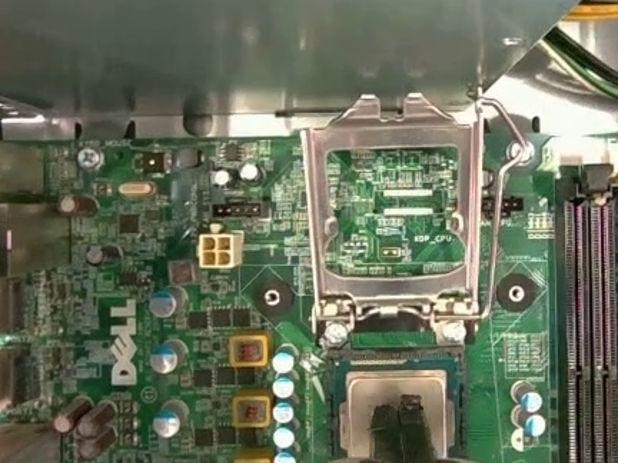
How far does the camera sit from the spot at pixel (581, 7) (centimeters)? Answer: The camera is 14.0 centimeters from the spot at pixel (581, 7).
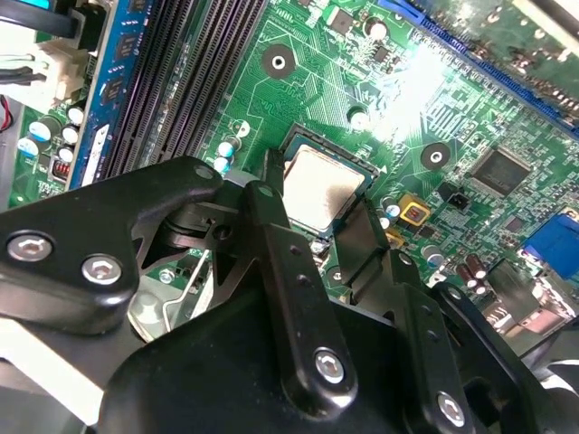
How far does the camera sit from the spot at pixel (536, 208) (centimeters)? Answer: The camera is 16.4 centimeters from the spot at pixel (536, 208).
